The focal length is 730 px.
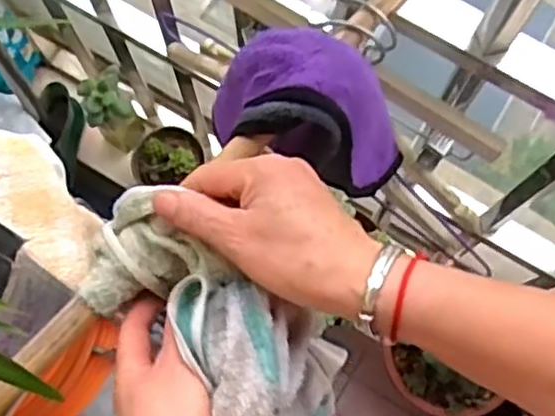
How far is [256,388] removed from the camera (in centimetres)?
35.3

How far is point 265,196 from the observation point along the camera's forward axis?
366 mm

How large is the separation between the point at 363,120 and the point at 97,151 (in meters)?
0.812

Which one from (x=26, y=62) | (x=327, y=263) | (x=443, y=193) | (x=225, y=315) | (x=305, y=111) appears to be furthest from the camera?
(x=26, y=62)

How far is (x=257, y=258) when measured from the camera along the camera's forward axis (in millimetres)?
357

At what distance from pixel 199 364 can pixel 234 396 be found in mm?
29

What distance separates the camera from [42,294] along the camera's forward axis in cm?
52.0

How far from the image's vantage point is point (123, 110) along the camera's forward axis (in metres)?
1.088

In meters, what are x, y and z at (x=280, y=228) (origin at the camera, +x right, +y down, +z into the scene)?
(0.001, 0.010, 0.355)

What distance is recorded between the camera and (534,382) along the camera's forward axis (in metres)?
0.304

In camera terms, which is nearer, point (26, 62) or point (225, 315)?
point (225, 315)

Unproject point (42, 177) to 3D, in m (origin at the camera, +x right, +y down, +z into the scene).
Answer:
(-0.211, -0.027, 0.657)

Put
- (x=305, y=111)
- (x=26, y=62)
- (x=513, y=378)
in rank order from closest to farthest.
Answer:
1. (x=513, y=378)
2. (x=305, y=111)
3. (x=26, y=62)

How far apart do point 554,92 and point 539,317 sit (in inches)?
9.58

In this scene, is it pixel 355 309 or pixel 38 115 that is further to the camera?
pixel 38 115

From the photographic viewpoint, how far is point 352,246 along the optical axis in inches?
13.75

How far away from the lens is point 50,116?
43.19 inches

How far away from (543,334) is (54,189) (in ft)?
1.554

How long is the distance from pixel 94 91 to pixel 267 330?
2.460ft

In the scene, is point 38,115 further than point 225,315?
Yes

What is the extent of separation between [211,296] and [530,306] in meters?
0.160

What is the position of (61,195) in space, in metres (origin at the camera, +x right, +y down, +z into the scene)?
(-0.192, -0.011, 0.652)

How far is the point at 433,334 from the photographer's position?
326 mm
